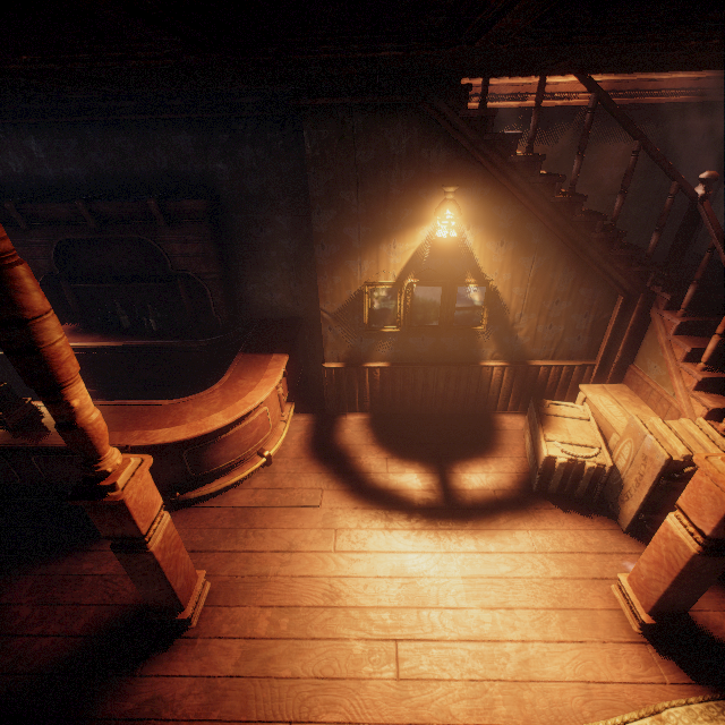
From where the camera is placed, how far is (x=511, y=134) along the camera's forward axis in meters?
3.45

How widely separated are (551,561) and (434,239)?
3.46 m

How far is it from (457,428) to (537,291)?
6.77ft

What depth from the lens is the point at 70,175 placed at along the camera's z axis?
4973mm

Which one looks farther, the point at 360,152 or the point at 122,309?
the point at 122,309

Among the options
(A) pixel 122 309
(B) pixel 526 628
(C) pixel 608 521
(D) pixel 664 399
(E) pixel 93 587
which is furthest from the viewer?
(A) pixel 122 309

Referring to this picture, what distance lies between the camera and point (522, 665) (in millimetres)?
2779

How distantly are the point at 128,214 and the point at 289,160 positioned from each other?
7.38 ft

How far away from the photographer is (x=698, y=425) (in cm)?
352

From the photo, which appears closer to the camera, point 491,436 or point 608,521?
point 608,521

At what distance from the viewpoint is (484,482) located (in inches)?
168

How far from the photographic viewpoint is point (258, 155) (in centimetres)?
481

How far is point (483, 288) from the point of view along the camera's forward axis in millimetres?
4320

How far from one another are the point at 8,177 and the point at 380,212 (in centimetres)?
527

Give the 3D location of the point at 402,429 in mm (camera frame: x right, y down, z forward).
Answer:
(562, 942, 5066)

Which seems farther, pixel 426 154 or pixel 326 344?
pixel 326 344

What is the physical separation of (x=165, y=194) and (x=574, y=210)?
5.01 m

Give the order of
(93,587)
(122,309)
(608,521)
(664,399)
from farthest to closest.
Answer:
(122,309) → (664,399) → (608,521) → (93,587)

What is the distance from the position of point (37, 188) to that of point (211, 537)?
535 cm

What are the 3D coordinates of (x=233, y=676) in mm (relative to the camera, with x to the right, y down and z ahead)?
(-980, 2395, 2762)

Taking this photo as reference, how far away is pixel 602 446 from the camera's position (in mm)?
3918

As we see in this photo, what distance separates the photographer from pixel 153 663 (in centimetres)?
285

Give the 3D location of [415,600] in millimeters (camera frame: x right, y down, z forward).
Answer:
(463, 2095, 3186)
